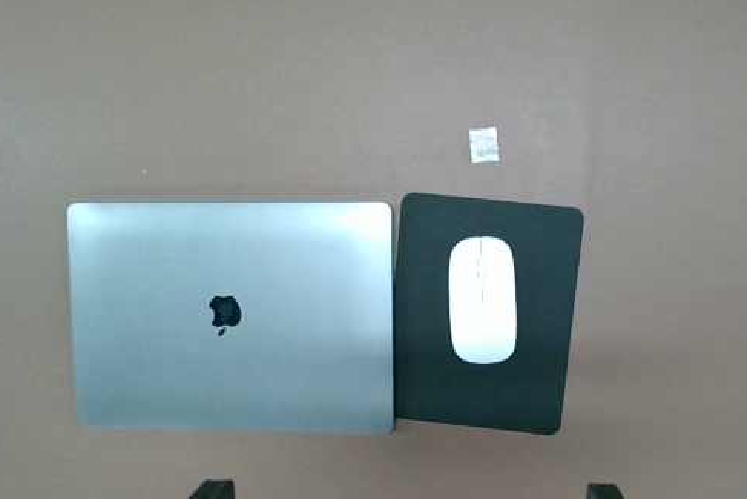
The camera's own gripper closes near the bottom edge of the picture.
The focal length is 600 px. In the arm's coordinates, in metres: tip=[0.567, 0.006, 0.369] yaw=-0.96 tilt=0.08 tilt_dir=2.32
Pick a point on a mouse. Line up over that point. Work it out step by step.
Mouse: at (483, 298)
Where the gripper would land: (470, 300)
Gap right in the image ≈ 0.012 m
Gap up in the image ≈ 0.001 m
Image right, in the arm's axes = (cos(yaw), sin(yaw)) = (cos(-0.96), sin(-0.96)) = (0.574, -0.819)
Image up, in the arm's axes = (-sin(yaw), cos(yaw)) = (0.819, 0.574)
Move = gap right × image right + gap up × image up = 0.012 × (0.574, -0.819) + 0.001 × (0.819, 0.574) = (0.008, -0.009) m
Goal = tip + move = (0.567, 0.006) + (0.008, -0.009) = (0.575, -0.003) m
Length of the move = √(0.008² + (-0.009)²) = 0.012 m
Lined up to begin with (within 0.02 m)? 0.012 < 0.02, so yes
